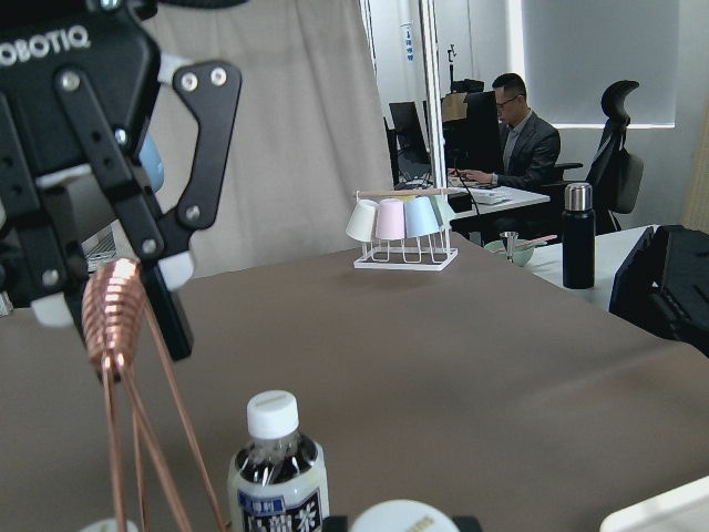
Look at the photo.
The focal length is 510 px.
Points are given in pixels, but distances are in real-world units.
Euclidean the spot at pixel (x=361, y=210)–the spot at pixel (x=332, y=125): 0.829 m.
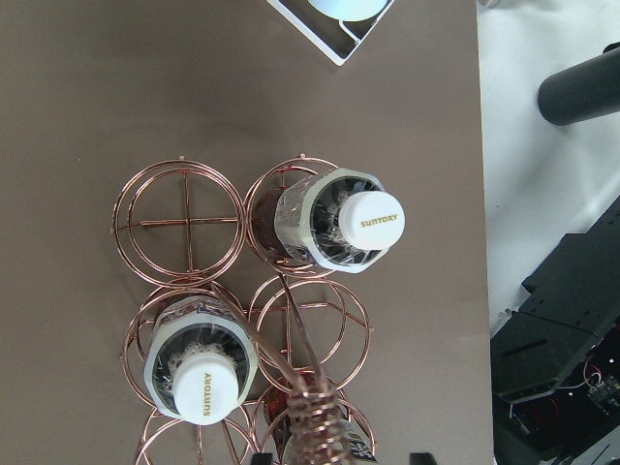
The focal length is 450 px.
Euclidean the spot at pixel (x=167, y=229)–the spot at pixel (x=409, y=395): 0.296 m.
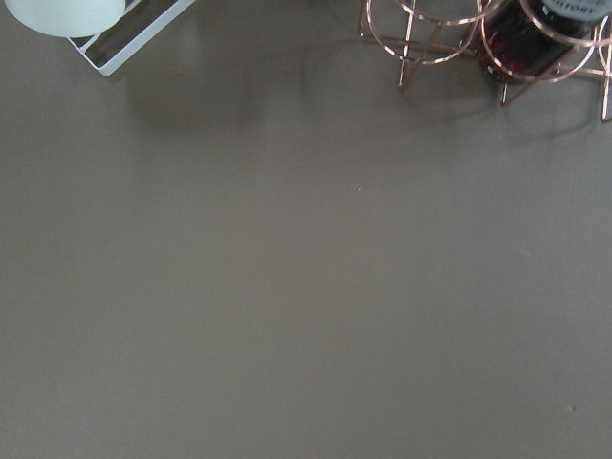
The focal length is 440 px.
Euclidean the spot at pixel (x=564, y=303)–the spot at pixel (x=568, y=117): 0.162 m.
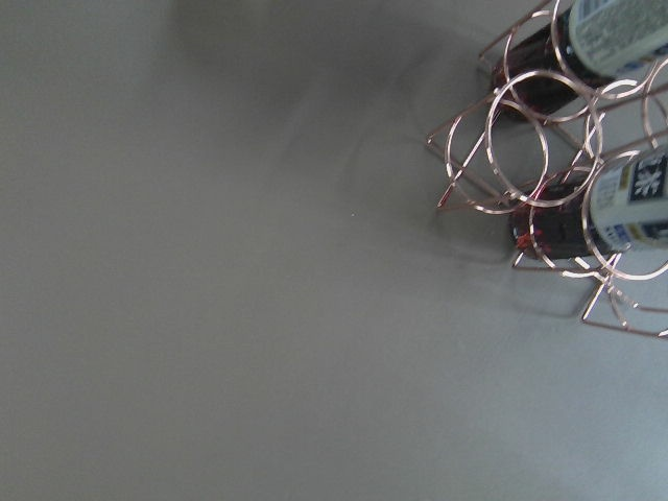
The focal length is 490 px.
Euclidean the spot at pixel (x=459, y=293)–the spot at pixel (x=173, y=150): 0.266 m.
